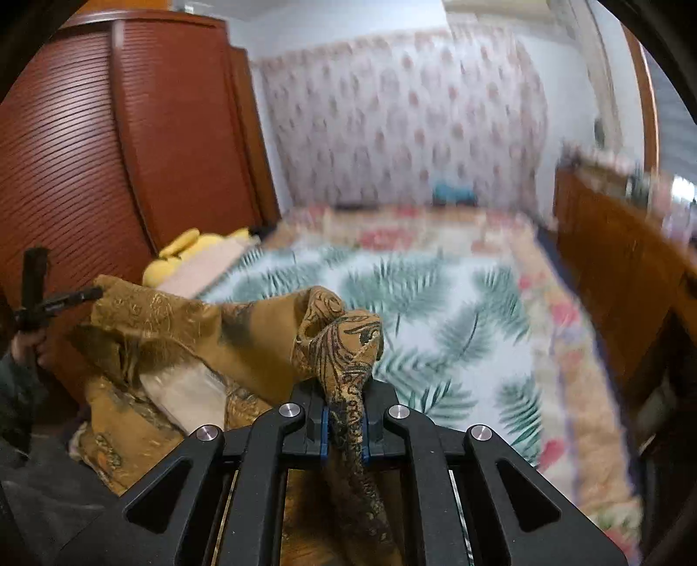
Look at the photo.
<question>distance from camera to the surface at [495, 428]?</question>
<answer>It's 185 mm away.</answer>
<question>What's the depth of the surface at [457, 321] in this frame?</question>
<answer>Roughly 310 mm.</answer>
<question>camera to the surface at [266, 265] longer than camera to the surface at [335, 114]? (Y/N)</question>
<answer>N</answer>
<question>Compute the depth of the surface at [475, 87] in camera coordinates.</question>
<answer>1341 mm, roughly.</answer>
